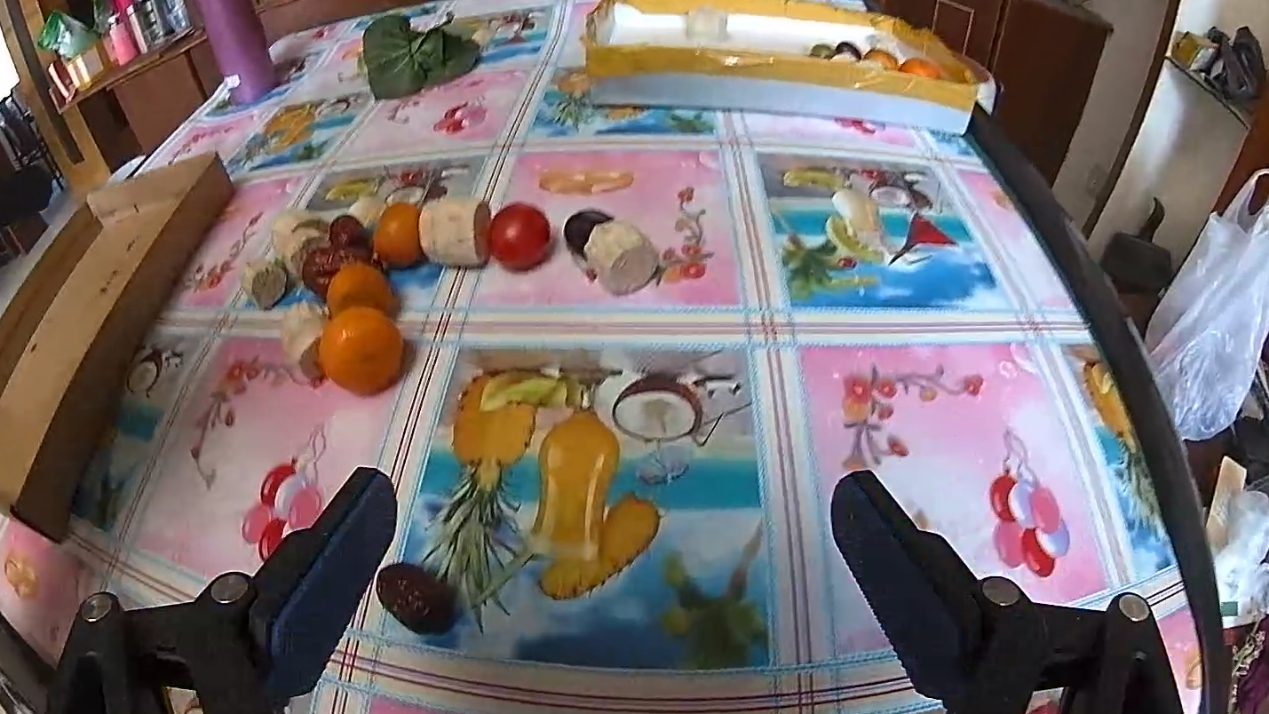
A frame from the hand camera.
[request] How wide should I open the fingers to get around the red tomato at 519,242? Tell me briefly.
[reply] Looks like 2.9 centimeters.
[request] Where along the depth axis is the dark round fruit at 416,595, counting from the camera? Tell me briefly.
[reply] Approximately 15.2 centimeters.
[request] How far into the scene is the beige chunk at 455,226, counting from the camera? Tell me briefly.
[reply] About 24.7 centimeters.
